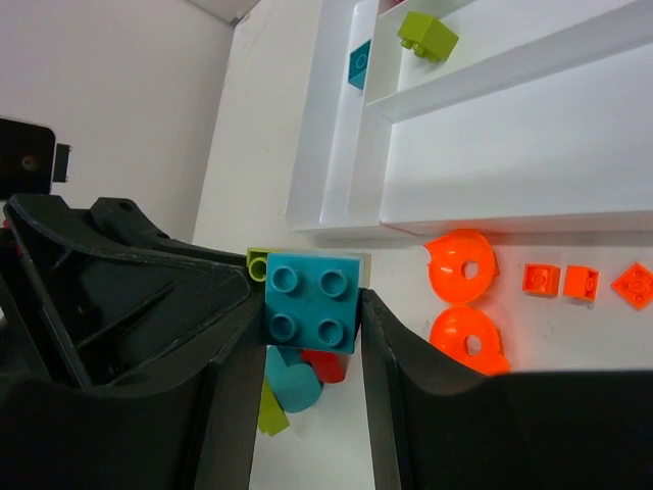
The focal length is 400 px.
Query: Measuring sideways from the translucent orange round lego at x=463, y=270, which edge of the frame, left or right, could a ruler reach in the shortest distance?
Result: right
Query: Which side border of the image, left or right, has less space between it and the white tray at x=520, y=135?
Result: right
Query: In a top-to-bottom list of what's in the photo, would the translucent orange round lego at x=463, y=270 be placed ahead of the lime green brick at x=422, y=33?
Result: no
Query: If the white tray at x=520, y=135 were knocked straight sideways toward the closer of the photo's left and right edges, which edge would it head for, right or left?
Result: right
